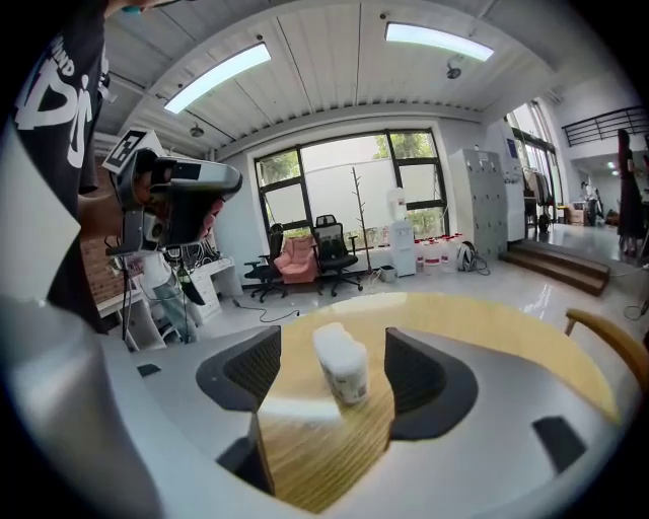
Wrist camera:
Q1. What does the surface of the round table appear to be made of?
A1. The tabletop appears to be made of light-coloured wood.

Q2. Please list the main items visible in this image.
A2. Table, white container, office chairs, pink armchair, coat stand, water dispenser, lockers, windows, handheld device

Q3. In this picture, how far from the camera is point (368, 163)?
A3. 8.3 ft

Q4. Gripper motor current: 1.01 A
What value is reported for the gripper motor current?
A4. 1.01 A

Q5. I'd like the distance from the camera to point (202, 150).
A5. 7.0 ft

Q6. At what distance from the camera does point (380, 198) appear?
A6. 8.6 ft

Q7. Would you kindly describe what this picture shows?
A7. A wide-angle view shows gripper fingers around a white container on a wooden surface, in a bright room with chairs, large windows and grey lockers, while a person at the left stands beside a handheld device.

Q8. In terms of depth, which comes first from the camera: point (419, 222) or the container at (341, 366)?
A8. the container at (341, 366)

